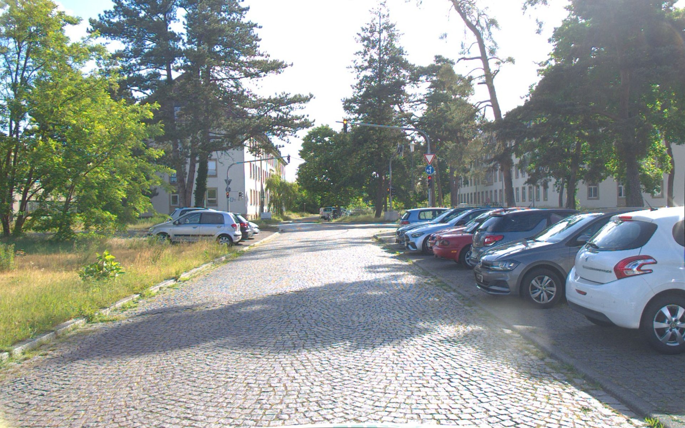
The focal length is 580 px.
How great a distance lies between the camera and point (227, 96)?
42.3 m

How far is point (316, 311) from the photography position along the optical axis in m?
8.46

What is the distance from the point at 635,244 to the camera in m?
6.35

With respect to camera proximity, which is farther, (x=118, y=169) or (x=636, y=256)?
(x=118, y=169)

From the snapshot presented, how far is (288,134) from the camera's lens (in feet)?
149

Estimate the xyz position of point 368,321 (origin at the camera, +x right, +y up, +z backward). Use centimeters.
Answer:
(27, -143, -780)

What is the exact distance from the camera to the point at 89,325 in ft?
26.9

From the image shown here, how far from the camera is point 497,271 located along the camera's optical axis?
9.18 metres

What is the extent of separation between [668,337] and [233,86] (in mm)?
42271

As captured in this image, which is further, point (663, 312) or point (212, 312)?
point (212, 312)

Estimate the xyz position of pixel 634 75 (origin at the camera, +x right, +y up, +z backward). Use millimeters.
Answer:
(11294, 5082, -22727)

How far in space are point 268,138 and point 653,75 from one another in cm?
2995

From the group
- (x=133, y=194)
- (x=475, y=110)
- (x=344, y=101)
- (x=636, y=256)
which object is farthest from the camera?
(x=344, y=101)

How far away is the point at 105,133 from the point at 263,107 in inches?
942

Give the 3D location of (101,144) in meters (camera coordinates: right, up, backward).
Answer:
(-9.44, 2.41, -22.03)

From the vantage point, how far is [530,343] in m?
6.80

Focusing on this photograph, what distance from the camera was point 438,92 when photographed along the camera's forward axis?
225 ft

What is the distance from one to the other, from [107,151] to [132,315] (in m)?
14.3

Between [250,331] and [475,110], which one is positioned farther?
[475,110]

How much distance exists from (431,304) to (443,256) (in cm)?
578

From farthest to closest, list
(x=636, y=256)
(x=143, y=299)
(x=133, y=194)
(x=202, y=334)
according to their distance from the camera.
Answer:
(x=133, y=194) > (x=143, y=299) > (x=202, y=334) > (x=636, y=256)

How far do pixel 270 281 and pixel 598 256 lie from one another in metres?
7.33

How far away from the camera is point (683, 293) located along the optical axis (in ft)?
20.6
